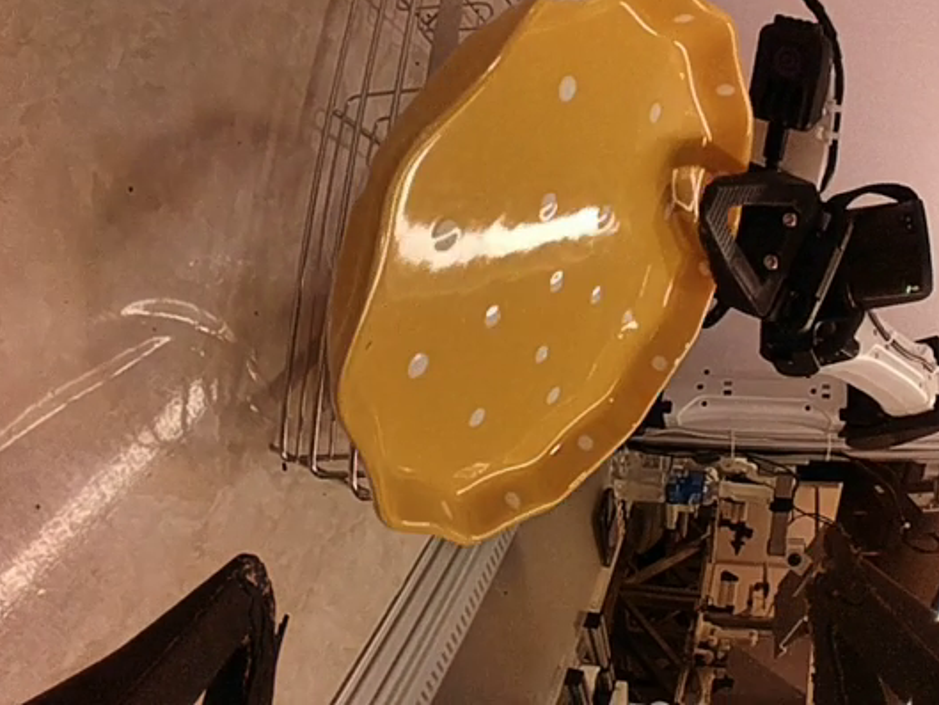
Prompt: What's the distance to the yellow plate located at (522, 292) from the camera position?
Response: 7.8 in

